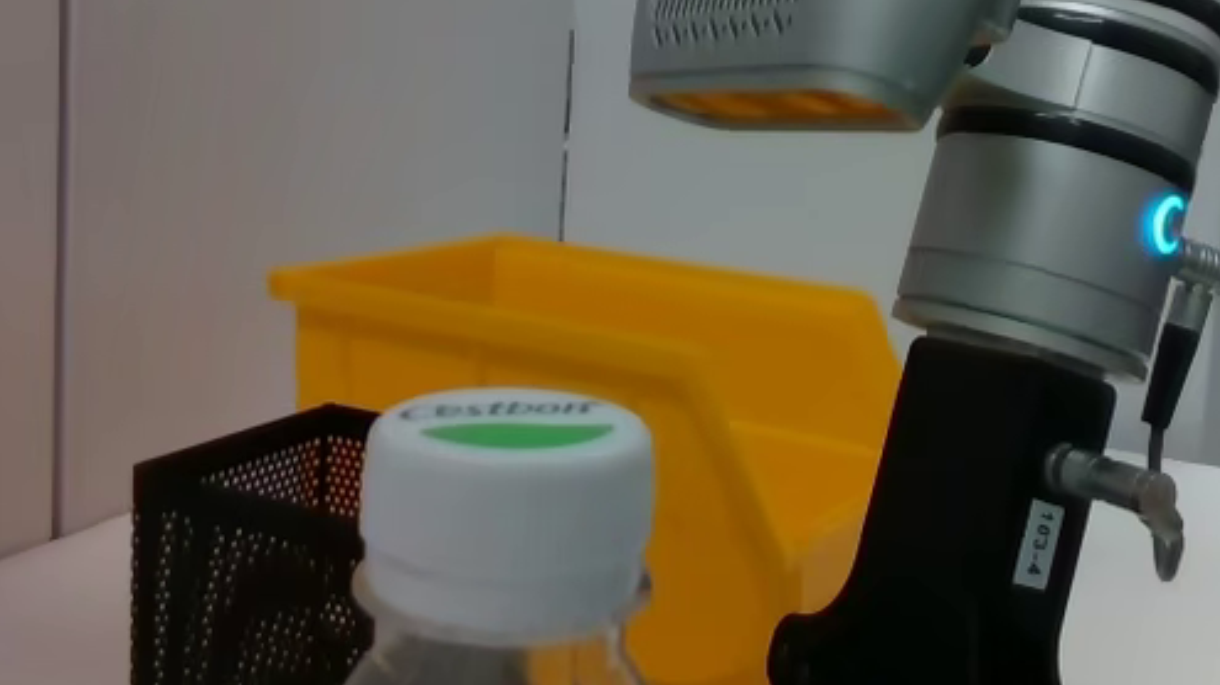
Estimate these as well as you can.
the bottle cap width across = 3.1 cm.
